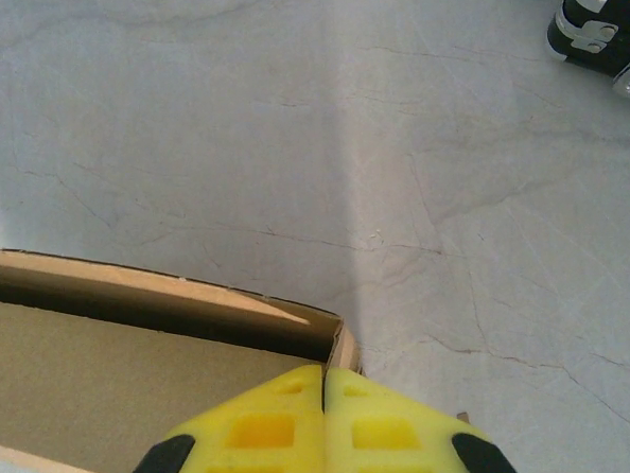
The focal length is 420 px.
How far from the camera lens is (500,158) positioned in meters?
0.226

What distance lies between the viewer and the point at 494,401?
0.214 meters

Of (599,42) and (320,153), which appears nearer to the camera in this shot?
(599,42)

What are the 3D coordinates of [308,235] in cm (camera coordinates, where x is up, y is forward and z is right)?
(0.0, 24.6, -0.4)

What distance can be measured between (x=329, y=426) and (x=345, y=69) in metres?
0.227

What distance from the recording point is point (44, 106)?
0.980ft

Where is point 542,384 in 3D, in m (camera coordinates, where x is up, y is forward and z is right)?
(-0.075, 0.210, 0.116)

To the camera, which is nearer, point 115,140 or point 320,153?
point 320,153

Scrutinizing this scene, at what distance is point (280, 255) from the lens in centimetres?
24.8

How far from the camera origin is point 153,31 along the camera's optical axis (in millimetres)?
285

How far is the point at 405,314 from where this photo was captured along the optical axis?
0.229 meters

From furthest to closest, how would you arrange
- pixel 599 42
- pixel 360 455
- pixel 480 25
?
pixel 480 25
pixel 599 42
pixel 360 455

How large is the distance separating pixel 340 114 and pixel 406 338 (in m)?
0.135

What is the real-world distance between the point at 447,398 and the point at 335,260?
95 mm

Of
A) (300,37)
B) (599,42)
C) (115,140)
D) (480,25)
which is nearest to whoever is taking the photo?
(599,42)

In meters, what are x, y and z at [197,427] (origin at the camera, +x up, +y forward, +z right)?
(-0.031, 0.067, -0.019)

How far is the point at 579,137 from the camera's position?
21.8cm

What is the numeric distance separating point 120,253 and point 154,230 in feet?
0.093

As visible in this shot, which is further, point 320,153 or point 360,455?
point 320,153

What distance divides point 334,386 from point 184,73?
256mm

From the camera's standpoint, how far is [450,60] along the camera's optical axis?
23.8 cm

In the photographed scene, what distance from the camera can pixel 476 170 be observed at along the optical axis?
228 mm

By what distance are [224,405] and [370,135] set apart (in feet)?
0.648
